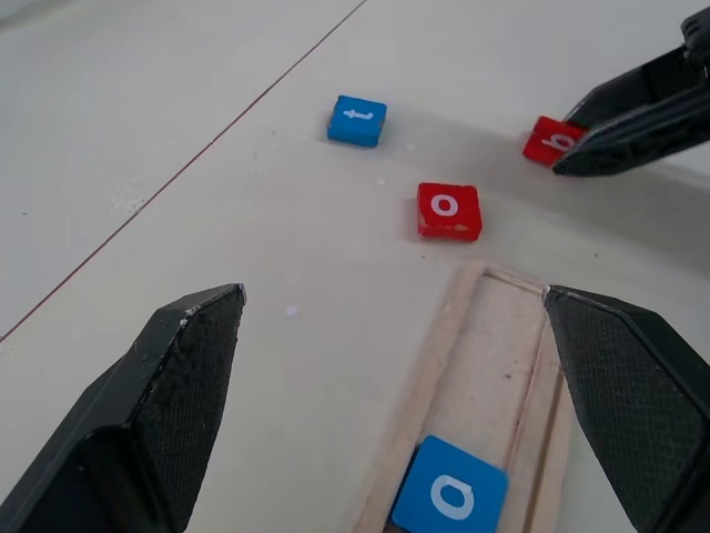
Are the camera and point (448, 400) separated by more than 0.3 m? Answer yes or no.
No

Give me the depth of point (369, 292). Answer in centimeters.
Around 19.1 cm.

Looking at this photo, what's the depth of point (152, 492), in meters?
0.062 m, roughly.

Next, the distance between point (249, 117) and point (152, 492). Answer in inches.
Straight line: 8.9 in.

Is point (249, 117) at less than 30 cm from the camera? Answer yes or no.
Yes

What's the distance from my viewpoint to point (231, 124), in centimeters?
I'd estimate 24.8 cm.

